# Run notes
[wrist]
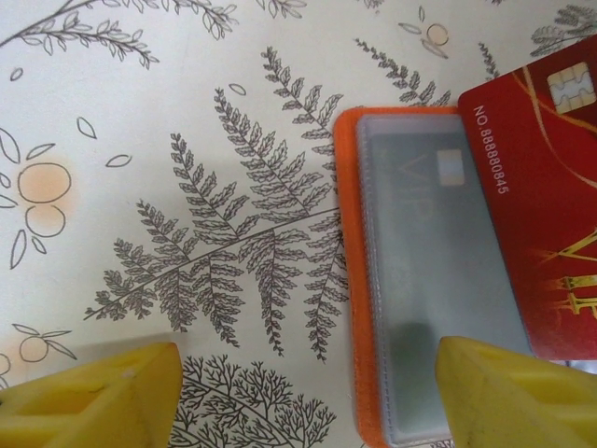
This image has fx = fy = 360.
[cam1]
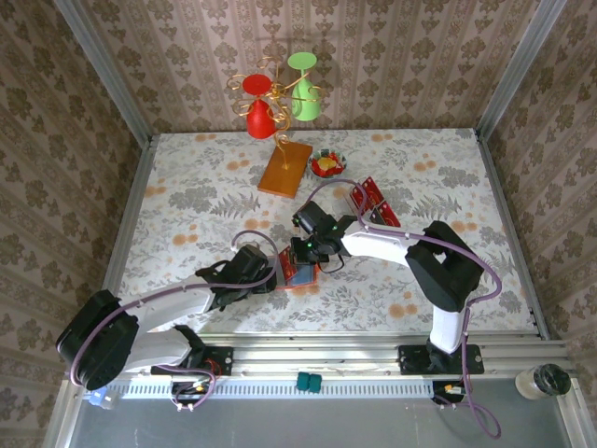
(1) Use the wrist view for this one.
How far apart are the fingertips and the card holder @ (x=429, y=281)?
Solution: 0.042 meters
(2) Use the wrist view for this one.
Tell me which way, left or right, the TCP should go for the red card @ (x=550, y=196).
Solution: right
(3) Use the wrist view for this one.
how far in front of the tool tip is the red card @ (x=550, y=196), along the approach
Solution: 0.022 meters
